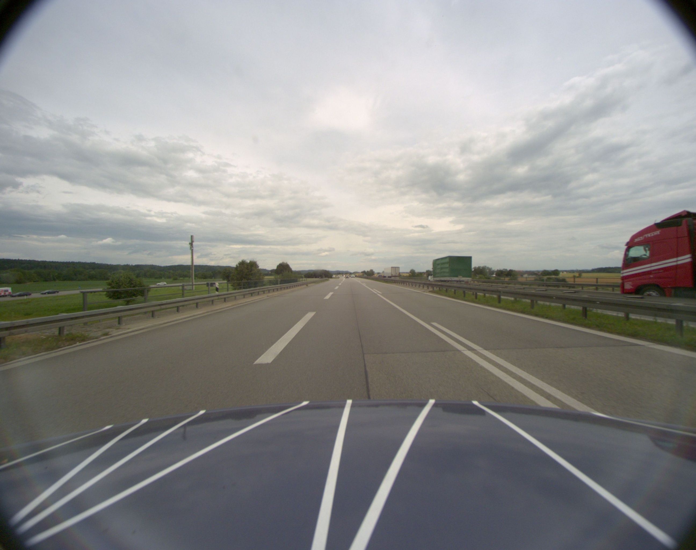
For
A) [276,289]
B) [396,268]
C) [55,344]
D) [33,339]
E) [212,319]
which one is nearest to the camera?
[55,344]

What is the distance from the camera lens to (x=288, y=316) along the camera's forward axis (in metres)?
10.2

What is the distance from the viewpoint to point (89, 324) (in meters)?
6.68

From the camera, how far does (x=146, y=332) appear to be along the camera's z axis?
790 centimetres

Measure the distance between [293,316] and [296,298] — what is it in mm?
7729

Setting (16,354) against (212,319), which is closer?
(16,354)

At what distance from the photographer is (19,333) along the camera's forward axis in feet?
17.4

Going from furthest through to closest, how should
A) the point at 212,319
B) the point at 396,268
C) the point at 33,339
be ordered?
the point at 396,268 > the point at 212,319 > the point at 33,339

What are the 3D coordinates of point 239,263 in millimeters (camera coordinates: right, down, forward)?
(-28794, -3598, 64036)

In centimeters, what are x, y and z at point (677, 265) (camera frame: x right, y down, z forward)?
(1328, -50, 991)

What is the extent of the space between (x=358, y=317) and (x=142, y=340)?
6637mm

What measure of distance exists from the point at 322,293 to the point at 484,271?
14.3 metres

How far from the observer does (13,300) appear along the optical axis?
76.7 metres

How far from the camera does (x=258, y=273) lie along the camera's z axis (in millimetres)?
63461

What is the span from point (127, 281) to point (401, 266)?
239 feet

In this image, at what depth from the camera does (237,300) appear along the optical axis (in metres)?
16.3

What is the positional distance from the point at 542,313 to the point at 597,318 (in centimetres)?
140

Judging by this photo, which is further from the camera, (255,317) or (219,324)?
(255,317)

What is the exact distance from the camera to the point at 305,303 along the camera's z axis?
1485 centimetres

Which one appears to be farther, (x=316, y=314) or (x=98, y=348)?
(x=316, y=314)

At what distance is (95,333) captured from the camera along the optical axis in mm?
7429

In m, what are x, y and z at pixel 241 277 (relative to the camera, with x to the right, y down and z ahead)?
(-28.01, -0.14, 63.61)

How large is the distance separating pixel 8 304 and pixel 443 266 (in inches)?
4391
